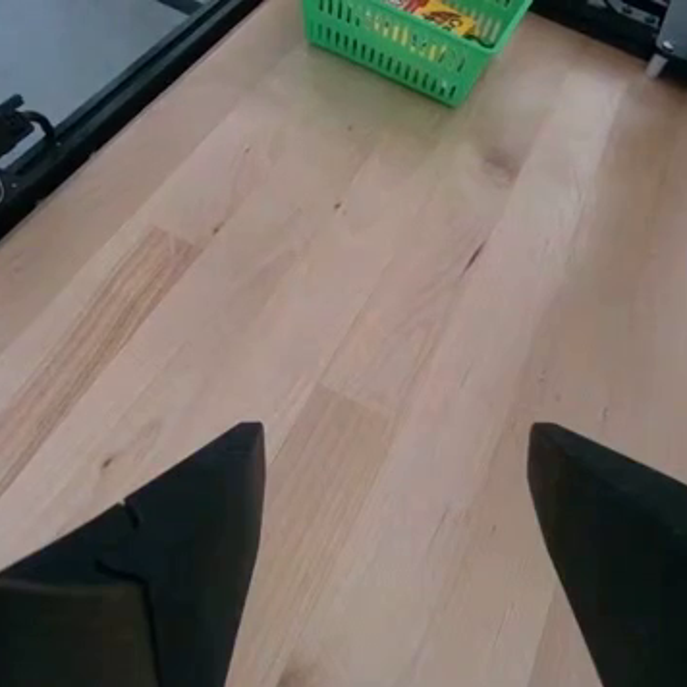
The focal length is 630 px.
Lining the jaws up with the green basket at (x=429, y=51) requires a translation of 4.4 centimeters right and 9.2 centimeters up.
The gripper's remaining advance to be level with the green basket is 36.7 centimeters.
